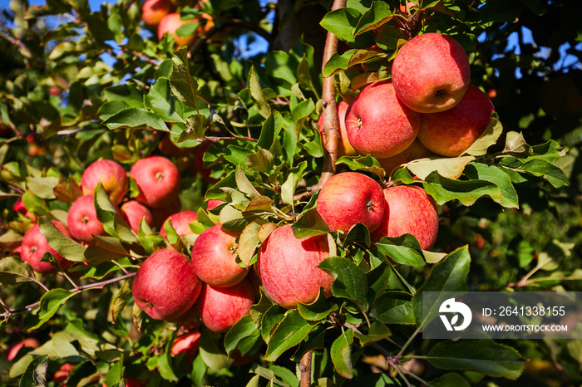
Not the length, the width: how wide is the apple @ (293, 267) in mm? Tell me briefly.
The physical width of the apple @ (293, 267) comes out to 79mm.

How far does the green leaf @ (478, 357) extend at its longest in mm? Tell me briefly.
At full length, the green leaf @ (478, 357) measures close to 82mm.

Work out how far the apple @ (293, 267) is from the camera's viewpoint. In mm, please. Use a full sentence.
The distance from the camera to the apple @ (293, 267) comes out to 515mm.

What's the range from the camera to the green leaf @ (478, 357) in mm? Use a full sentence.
In camera coordinates, the green leaf @ (478, 357) has a depth of 440mm.

